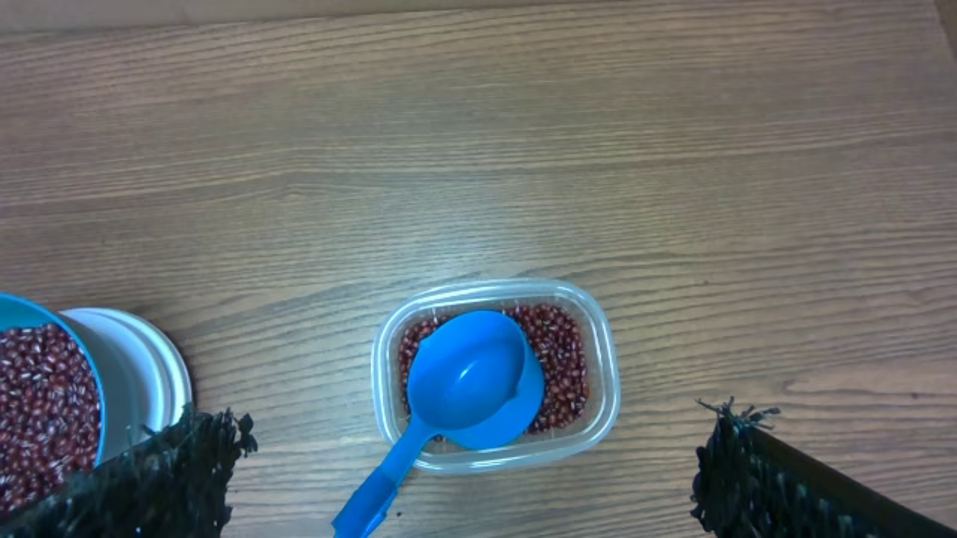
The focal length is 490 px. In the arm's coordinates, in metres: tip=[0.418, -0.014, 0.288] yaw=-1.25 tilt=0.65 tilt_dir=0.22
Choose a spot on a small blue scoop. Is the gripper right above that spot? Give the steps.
Small blue scoop: pixel (476, 380)
Where the gripper would land: (449, 396)
Offset right in the picture ~ 0.016 m
Offset up in the picture ~ 0.010 m
Picture right, in the arm's axes = (cos(yaw), sin(yaw)) = (cos(-1.25), sin(-1.25)) = (0.315, -0.949)
Picture up, in the arm's axes = (-sin(yaw), cos(yaw)) = (0.949, 0.315)
Move = offset right * picture right + offset up * picture up = 0.016 * (0.315, -0.949) + 0.010 * (0.949, 0.315) = (0.015, -0.012) m
New position = tip + move = (0.418, -0.014) + (0.015, -0.012) = (0.433, -0.026) m
Length of the move = sqrt(0.015**2 + (-0.012)**2) = 0.019 m
Lined up (within 0.02 m)? 0.019 < 0.02, so yes
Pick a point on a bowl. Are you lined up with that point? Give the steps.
Bowl: pixel (453, 299)
Where the gripper would land: (449, 396)
Offset right in the picture ~ 0.002 m
Offset up in the picture ~ 0.061 m
Picture right, in the arm's axes = (cos(yaw), sin(yaw)) = (cos(-1.25), sin(-1.25)) = (0.315, -0.949)
Picture up, in the arm's axes = (-sin(yaw), cos(yaw)) = (0.949, 0.315)
Move = offset right * picture right + offset up * picture up = 0.002 * (0.315, -0.949) + 0.061 * (0.949, 0.315) = (0.059, 0.017) m
New position = tip + move = (0.418, -0.014) + (0.059, 0.017) = (0.477, 0.003) m
Length of the move = sqrt(0.059**2 + 0.017**2) = 0.061 m
Lined up (within 0.02 m)? 0.061 >= 0.02, so no
